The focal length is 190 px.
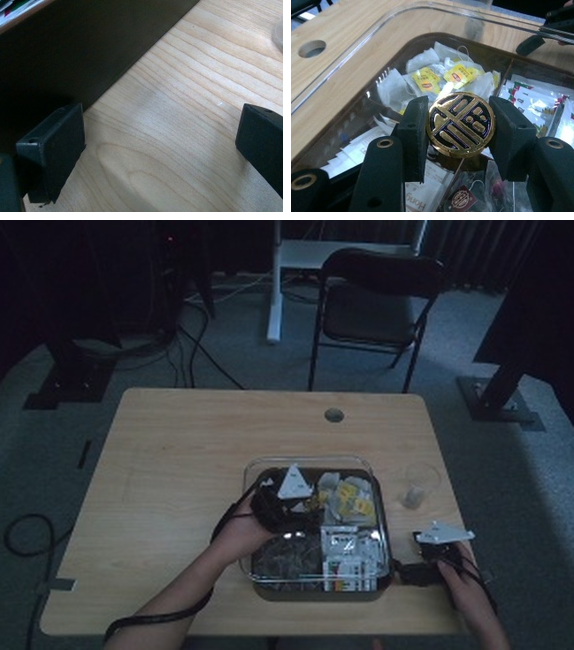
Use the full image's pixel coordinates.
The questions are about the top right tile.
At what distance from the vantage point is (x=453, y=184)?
6.44 inches

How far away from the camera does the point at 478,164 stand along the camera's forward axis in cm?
16.9

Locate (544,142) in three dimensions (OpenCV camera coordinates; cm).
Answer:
(4.2, 1.4, 7.0)

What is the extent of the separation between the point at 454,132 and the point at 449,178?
11.0 cm

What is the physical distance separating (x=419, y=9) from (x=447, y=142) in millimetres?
386

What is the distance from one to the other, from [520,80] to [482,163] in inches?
4.97

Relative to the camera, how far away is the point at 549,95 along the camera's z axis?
0.708ft

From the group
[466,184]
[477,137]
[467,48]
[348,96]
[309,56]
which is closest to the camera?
[477,137]

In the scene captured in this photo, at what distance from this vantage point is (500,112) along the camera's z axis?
0.088 metres

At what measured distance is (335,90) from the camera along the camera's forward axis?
296 millimetres

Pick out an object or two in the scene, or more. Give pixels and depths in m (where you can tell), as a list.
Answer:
- dark box (510, 54): 0.224 m
- clear lid (340, 83)
- round black-and-gold knob (461, 123): 0.095 m

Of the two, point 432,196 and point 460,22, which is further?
point 460,22

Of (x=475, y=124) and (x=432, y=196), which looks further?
(x=432, y=196)

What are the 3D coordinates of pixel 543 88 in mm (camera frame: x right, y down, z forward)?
(133, -21, 223)

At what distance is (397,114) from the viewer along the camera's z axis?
199 millimetres

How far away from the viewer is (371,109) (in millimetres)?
211

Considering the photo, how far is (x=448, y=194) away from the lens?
0.533ft

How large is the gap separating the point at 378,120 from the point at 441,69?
0.109 metres
